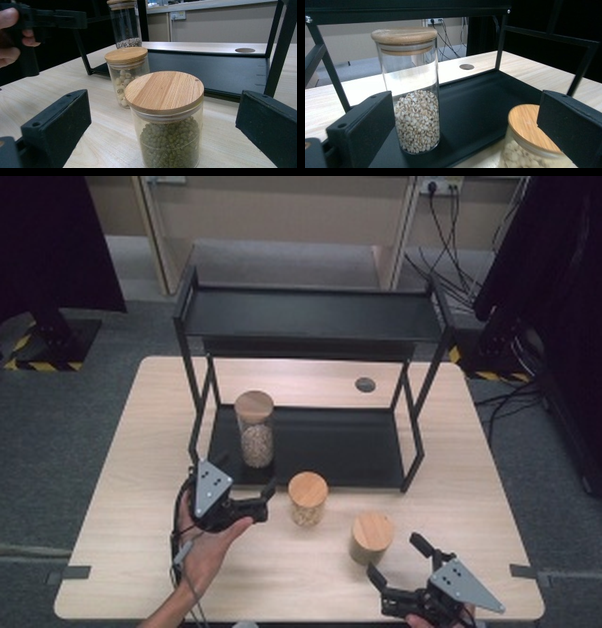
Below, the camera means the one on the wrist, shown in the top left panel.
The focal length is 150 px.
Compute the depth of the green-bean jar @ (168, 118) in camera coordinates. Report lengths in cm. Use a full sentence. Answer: In camera coordinates, the green-bean jar @ (168, 118) has a depth of 12.8 cm.
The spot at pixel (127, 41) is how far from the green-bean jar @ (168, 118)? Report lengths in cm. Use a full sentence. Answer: As the crow flies, the green-bean jar @ (168, 118) to the spot at pixel (127, 41) is 29.5 cm.
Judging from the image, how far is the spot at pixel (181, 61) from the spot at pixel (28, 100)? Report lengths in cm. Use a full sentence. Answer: The spot at pixel (181, 61) and the spot at pixel (28, 100) are 39.0 cm apart.
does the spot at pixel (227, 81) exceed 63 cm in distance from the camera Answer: No.
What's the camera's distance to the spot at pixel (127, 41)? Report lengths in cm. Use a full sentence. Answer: In this image, the depth of the spot at pixel (127, 41) is roughly 38.1 cm.
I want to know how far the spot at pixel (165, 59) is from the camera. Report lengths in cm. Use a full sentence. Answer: Looking through the camera, the spot at pixel (165, 59) is about 46.0 cm away.
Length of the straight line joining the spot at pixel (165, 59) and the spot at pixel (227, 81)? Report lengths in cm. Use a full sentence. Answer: A string stretched from the spot at pixel (165, 59) to the spot at pixel (227, 81) would measure 20.3 cm.
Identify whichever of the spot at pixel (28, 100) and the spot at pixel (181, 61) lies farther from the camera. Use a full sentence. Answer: When the spot at pixel (28, 100) and the spot at pixel (181, 61) are compared by camera distance, the farther is the spot at pixel (181, 61).
